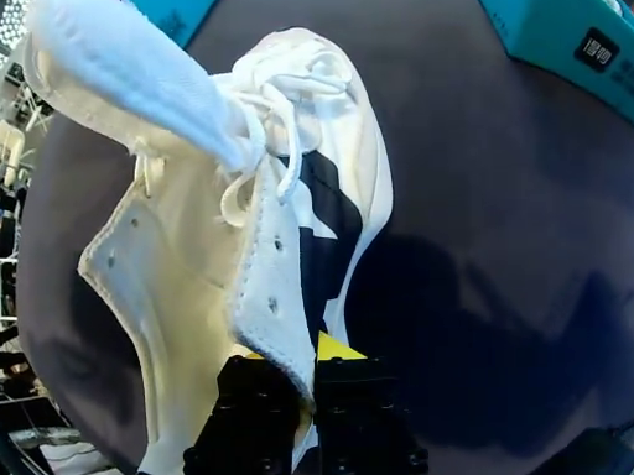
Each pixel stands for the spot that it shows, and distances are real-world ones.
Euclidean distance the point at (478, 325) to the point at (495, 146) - 14.1 centimetres.
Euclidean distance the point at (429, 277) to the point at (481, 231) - 5.3 centimetres.
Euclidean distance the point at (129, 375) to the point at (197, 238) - 22.9 centimetres.
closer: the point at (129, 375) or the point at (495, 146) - The point at (495, 146).
